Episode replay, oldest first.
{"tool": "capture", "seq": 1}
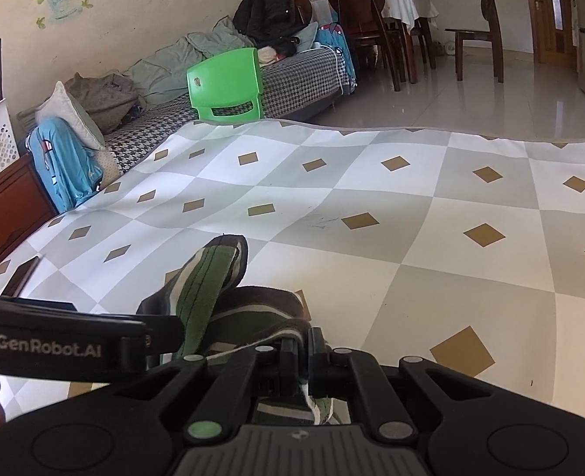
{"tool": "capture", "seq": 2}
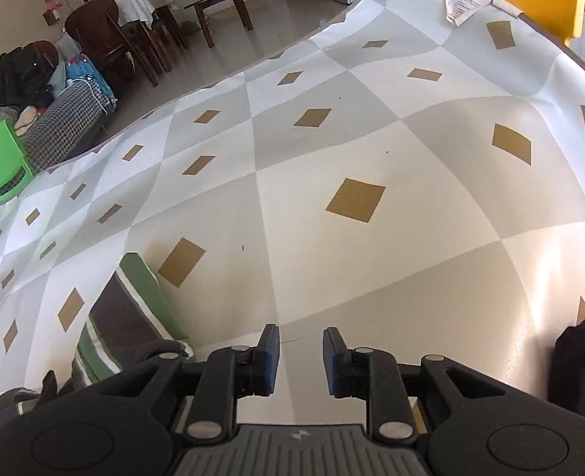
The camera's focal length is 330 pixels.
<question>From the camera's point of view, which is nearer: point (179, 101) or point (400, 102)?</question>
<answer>Point (400, 102).</answer>
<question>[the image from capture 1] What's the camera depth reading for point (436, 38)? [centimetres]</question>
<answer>272.9 centimetres.</answer>
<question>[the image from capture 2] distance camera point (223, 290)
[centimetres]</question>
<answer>25.6 centimetres.</answer>
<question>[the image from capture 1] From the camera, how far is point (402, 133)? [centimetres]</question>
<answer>66.9 centimetres.</answer>
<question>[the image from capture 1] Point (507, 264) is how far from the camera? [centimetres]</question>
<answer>29.3 centimetres.</answer>
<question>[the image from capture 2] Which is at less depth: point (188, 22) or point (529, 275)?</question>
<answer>Point (529, 275).</answer>
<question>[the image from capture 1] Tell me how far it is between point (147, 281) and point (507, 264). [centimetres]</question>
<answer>44.6 centimetres.</answer>
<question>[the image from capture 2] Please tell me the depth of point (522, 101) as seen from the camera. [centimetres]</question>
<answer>30.0 centimetres.</answer>
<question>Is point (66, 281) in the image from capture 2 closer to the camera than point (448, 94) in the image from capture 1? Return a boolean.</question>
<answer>True</answer>
